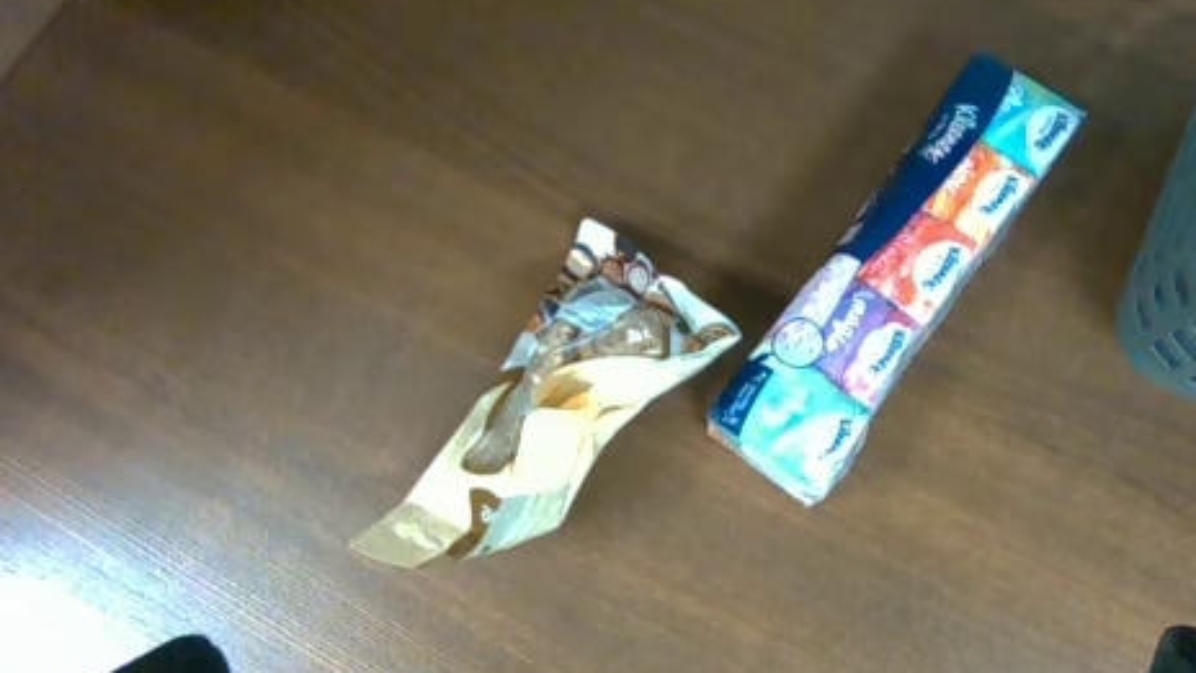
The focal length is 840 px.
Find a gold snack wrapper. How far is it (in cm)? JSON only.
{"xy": [622, 336], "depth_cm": 43.2}
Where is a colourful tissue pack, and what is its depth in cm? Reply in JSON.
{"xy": [792, 411], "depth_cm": 41.9}
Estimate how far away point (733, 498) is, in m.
0.469
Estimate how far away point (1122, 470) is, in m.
0.481
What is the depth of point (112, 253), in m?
0.486
